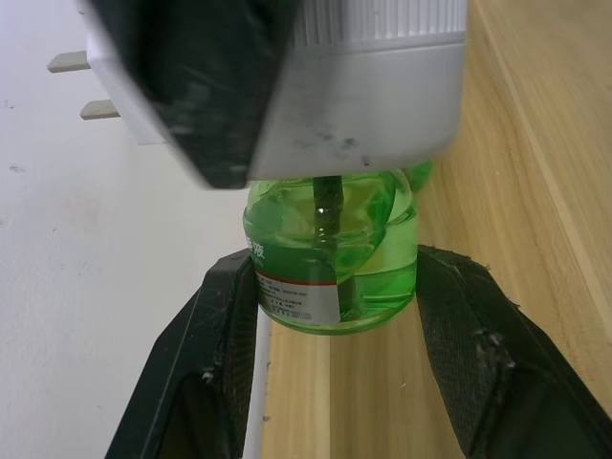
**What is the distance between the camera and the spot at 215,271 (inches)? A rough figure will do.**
That's 3 in.

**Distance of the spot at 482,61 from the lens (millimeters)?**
That's 273 mm.

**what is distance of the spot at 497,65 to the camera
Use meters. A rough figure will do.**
Around 0.26 m.

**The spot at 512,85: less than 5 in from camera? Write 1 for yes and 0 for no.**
0

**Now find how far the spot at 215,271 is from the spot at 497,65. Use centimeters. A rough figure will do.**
That's roughly 27 cm.

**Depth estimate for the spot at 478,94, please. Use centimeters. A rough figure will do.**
Close to 26 cm.

